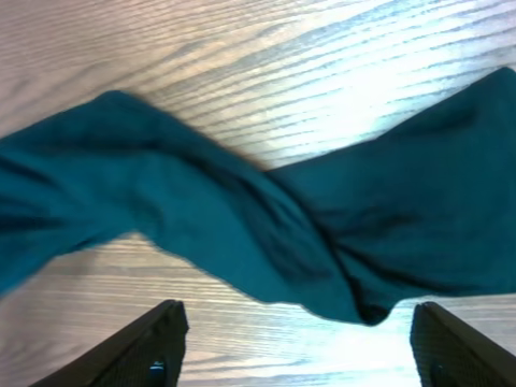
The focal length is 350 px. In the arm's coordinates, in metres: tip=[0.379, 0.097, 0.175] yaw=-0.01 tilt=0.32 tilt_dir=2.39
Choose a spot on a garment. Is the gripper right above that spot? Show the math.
Garment: at (414, 215)
Where the gripper would land: (355, 187)
Gap right in the picture ~ 0.045 m
Gap up in the picture ~ -0.019 m
Picture right, in the arm's axes = (cos(yaw), sin(yaw)) = (cos(-0.01), sin(-0.01)) = (1.000, -0.010)
Picture up, in the arm's axes = (-sin(yaw), cos(yaw)) = (0.010, 1.000)
Move = gap right * picture right + gap up * picture up = 0.045 * (1.000, -0.010) + (-0.019) * (0.010, 1.000) = (0.045, -0.019) m
Target = tip + move = (0.379, 0.097) + (0.045, -0.019) = (0.424, 0.078) m
Distance to move = sqrt(0.045**2 + (-0.019)**2) = 0.049 m
Lined up (within 0.02 m)? 0.049 >= 0.02, so no
